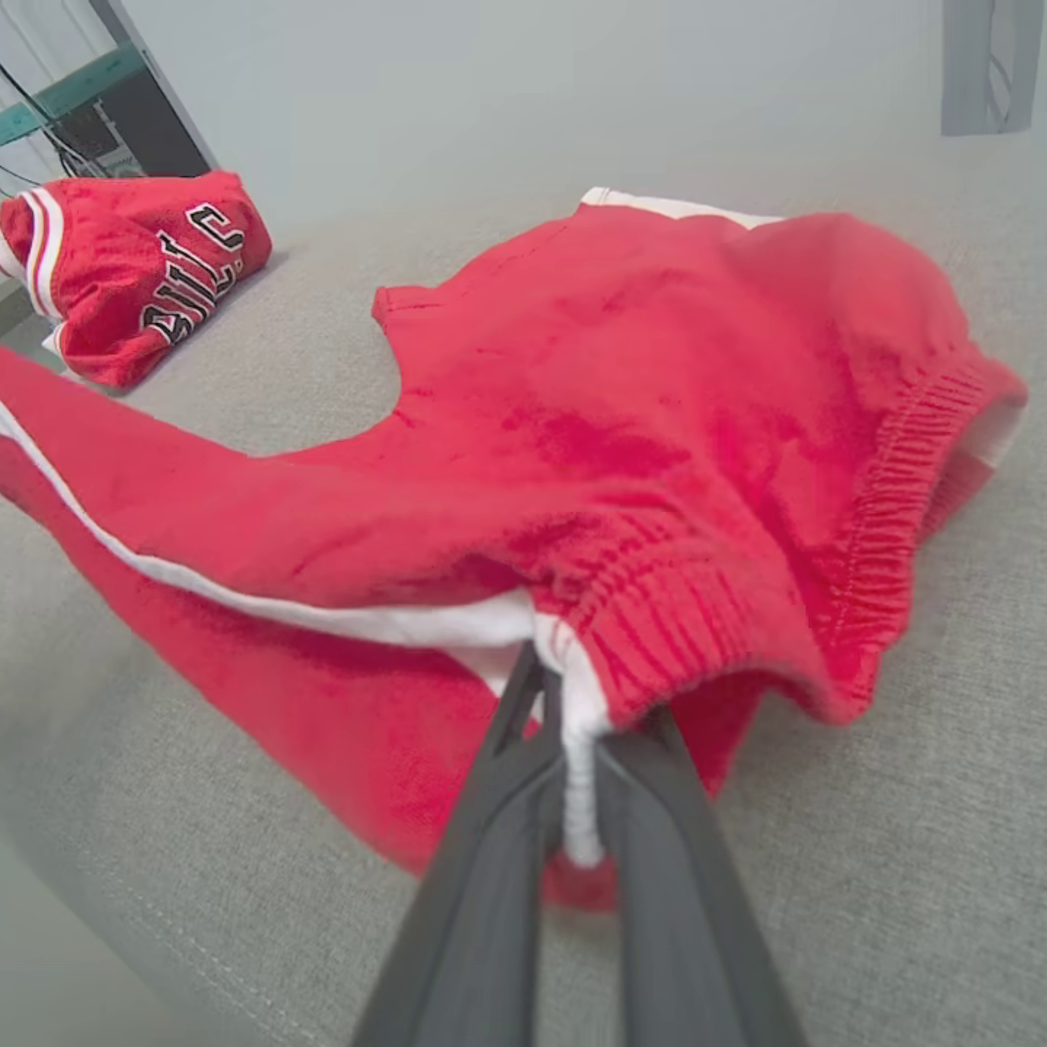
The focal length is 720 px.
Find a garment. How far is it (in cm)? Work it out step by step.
Location: (130, 249)
Opposite edges: (67, 179), (200, 324)
Size in pixels = √((200 - 67)² + (324 - 179)²) = 197 px
Actual size ≈ 12.1 cm
Depth = focal length × actual size / size in pixels = 720 × 12.1 / 197 = 44.2 cm
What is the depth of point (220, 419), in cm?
36.2
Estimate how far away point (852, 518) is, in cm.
16.0
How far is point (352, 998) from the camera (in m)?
0.153
